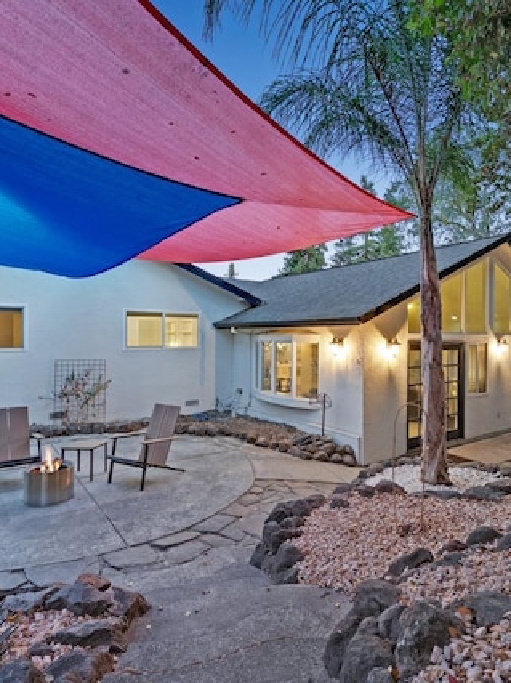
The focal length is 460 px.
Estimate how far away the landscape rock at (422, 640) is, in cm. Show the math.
Edges: (456, 617), (398, 676)
Real span ≈ 32.7 cm
Span in the image = sqrt((456 - 398)^2 + (676 - 617)^2) = 83 px
Depth = focal length * real span / span in the image = 460 * 32.7 / 83 = 181.2 cm
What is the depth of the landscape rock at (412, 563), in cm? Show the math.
Edges: (385, 574), (432, 552)
Real span ≈ 33.6 cm
Span in the image = sqrt((432 - 385)^2 + (574 - 552)^2) = 52 px
Depth = focal length * real span / span in the image = 460 * 33.6 / 52 = 297.2 cm
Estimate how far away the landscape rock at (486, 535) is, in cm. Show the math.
Edges: (465, 541), (502, 534)
Real span ≈ 25.9 cm
Span in the image = sqrt((502 - 465)^2 + (541 - 534)^2) = 38 px
Depth = focal length * real span / span in the image = 460 * 25.9 / 38 = 313.5 cm
